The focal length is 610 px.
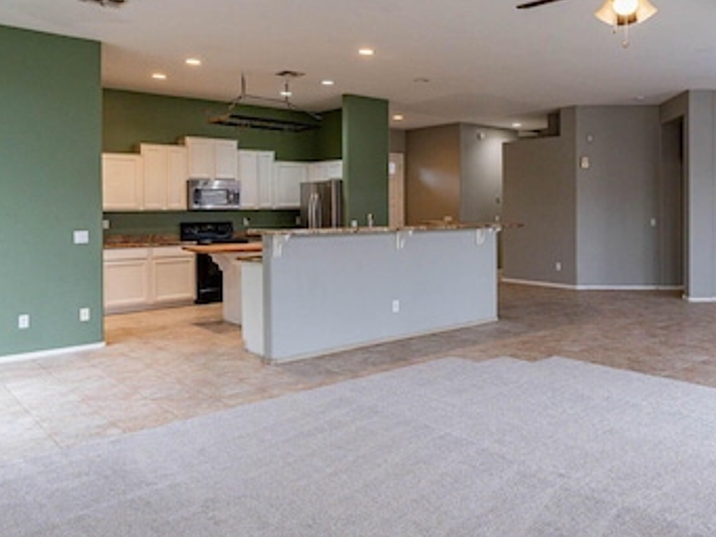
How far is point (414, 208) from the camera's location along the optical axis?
1275 cm

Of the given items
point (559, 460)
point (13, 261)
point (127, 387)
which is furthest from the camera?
point (13, 261)

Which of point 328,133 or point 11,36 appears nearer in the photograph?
point 11,36

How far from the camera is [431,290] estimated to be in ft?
21.6

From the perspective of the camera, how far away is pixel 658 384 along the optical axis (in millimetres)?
4279

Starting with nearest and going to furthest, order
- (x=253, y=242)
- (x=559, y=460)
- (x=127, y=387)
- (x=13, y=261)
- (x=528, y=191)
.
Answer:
1. (x=559, y=460)
2. (x=127, y=387)
3. (x=13, y=261)
4. (x=253, y=242)
5. (x=528, y=191)

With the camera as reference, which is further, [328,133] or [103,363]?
[328,133]

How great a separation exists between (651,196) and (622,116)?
1.40 metres

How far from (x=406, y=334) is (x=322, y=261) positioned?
1278mm

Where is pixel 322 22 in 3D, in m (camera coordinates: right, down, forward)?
(-0.29, -2.15, 5.20)

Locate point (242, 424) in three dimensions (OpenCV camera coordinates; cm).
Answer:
(-66, 93, 396)

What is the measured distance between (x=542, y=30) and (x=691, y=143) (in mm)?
4084

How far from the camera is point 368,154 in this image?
876cm

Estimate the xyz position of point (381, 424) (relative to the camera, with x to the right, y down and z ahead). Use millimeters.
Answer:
(167, 931, 3801)

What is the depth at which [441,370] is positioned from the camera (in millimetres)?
4980

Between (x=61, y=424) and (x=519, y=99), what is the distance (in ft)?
23.9

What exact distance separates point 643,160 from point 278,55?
241 inches

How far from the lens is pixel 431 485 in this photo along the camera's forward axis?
2.95 metres

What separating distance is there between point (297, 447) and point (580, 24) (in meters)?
4.10

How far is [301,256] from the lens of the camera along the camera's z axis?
561 cm

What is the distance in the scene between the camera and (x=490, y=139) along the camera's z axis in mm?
12169

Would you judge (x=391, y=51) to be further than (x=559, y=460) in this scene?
Yes

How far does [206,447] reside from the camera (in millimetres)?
3624
